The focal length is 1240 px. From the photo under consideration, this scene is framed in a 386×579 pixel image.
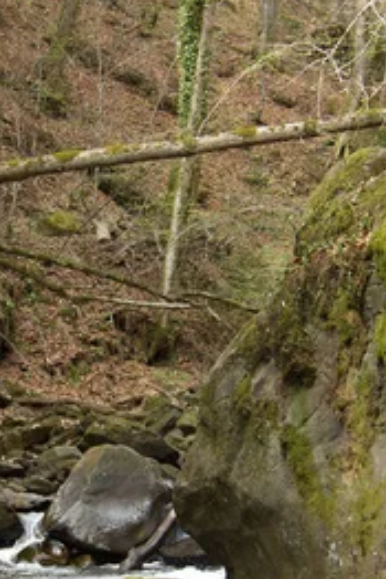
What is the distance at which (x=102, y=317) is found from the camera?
21381 mm

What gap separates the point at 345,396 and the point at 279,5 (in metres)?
32.9

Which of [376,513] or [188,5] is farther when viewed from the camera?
[188,5]

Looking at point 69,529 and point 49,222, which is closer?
point 69,529

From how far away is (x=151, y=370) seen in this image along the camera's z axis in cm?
2083

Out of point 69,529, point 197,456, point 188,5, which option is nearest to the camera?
point 197,456

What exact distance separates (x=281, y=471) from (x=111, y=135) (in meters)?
19.9

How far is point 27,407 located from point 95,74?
13.4 metres

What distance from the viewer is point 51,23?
29.8 metres

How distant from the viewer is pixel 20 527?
14.1 meters

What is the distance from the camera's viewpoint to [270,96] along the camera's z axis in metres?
31.1

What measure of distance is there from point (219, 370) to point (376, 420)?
1.55 meters

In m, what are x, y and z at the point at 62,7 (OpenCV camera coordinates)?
(-3.01, -6.47, 29.05)

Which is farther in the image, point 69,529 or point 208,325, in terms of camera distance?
point 208,325

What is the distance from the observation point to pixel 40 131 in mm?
24896

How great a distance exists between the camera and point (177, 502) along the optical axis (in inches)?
293

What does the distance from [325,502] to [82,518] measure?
768cm

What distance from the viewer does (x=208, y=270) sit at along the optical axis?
21.8 m

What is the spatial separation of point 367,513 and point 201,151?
5.76m

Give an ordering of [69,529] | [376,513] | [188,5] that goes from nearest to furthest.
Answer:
[376,513]
[69,529]
[188,5]

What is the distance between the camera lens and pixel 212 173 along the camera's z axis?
89.4 ft

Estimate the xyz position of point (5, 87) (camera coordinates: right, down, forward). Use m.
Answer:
(-3.93, -4.22, 26.21)

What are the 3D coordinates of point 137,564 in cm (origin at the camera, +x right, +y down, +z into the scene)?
(-60, 299, 1338)
